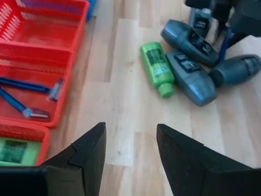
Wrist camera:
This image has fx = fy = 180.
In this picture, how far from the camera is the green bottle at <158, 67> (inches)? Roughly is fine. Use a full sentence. The range from the camera to the green bottle at <158, 67> is 11 inches.
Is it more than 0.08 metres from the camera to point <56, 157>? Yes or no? no
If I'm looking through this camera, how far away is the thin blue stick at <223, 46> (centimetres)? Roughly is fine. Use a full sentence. From the viewpoint of this photo, the thin blue stick at <223, 46> is 32 centimetres away.
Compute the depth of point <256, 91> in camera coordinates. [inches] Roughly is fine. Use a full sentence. Seen from the camera, point <256, 91> lies at a depth of 12 inches.
